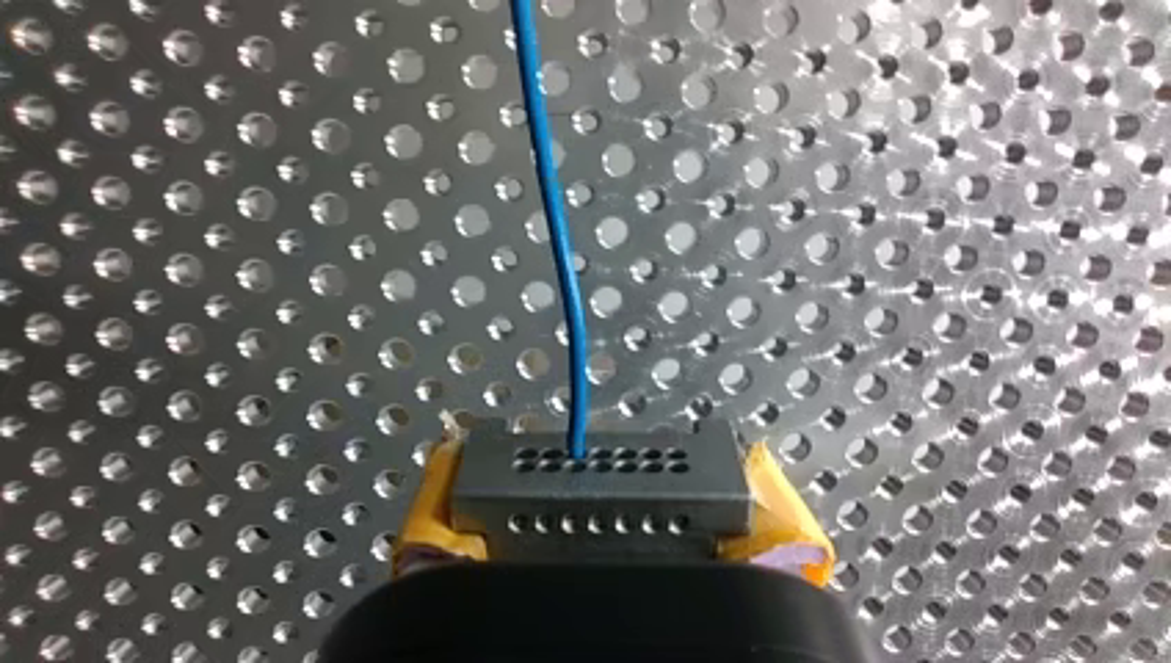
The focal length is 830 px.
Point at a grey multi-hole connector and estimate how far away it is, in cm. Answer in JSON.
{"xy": [644, 501], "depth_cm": 11.3}
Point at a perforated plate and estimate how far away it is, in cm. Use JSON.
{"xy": [868, 186], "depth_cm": 23.6}
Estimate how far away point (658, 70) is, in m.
0.229
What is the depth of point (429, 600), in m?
0.078
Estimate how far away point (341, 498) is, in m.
0.250
